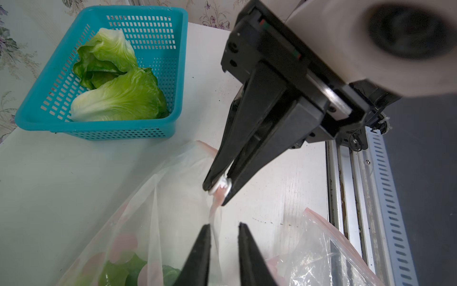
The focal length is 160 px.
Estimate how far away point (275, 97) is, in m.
0.094
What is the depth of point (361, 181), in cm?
35.1
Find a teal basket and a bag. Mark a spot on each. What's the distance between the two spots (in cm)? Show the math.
Teal basket: at (153, 27), depth ≈ 44.9 cm
Bag: at (137, 252), depth ≈ 26.9 cm
Gap in the image plane ≈ 47.7 cm
Depth gap = 44.9 − 26.9 = 18.0 cm
Straight-line distance = √(gap in the image plane² + depth gap²) = √(47.7² + 18.0²) = 51.0 cm
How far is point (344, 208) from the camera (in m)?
0.327
